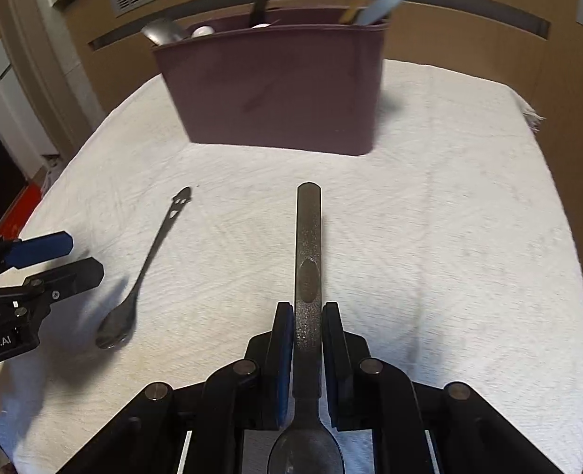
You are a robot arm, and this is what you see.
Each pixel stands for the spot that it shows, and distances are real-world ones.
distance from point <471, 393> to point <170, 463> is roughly 0.081 meters
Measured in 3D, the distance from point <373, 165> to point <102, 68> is 0.692 meters.
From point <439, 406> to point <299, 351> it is 0.068 meters.
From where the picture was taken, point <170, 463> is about 0.051 meters away.
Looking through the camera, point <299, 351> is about 0.119 meters away.
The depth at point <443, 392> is 0.064 meters.
